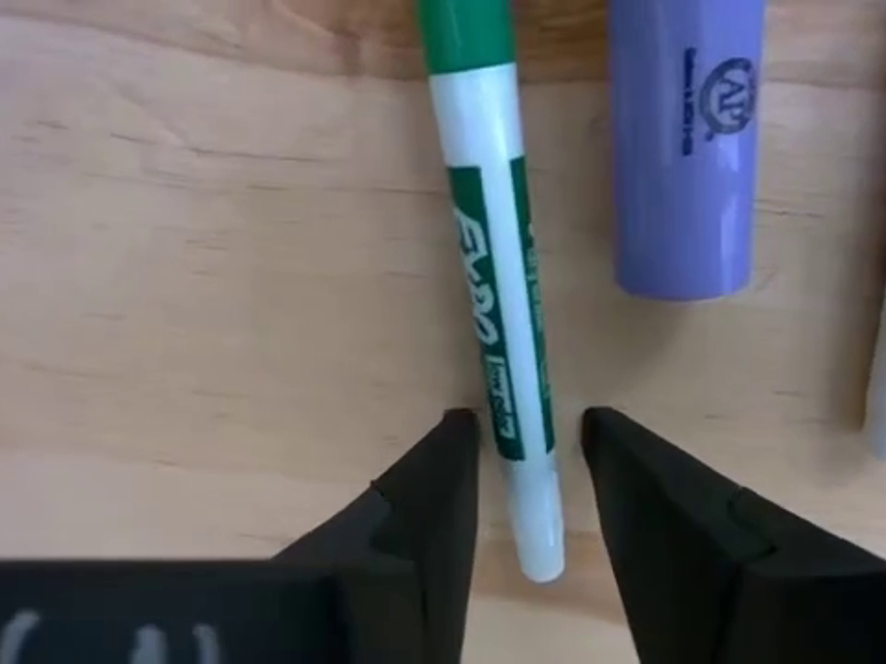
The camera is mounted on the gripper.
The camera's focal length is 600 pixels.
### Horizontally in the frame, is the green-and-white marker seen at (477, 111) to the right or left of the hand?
left

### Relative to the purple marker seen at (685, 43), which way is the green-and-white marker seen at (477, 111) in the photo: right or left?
left

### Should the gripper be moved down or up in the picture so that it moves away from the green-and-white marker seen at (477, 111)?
down

